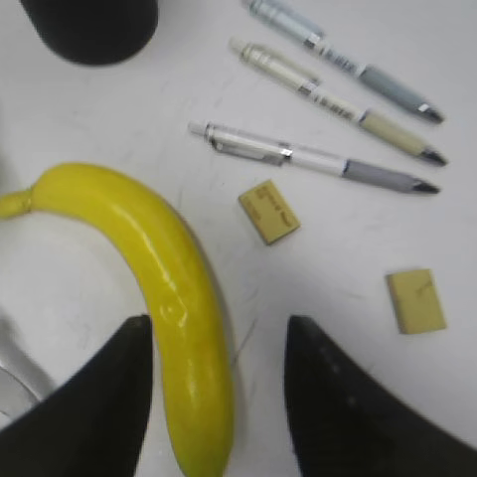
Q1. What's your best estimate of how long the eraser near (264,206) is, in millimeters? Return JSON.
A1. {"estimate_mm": 31}

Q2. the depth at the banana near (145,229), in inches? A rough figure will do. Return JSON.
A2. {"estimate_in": 9}

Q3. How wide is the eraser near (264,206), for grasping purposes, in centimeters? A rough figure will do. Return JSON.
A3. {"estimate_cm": 2}

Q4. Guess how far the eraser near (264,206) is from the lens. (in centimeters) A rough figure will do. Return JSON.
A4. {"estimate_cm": 27}

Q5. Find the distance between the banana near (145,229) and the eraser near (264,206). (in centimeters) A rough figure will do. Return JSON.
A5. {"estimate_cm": 7}

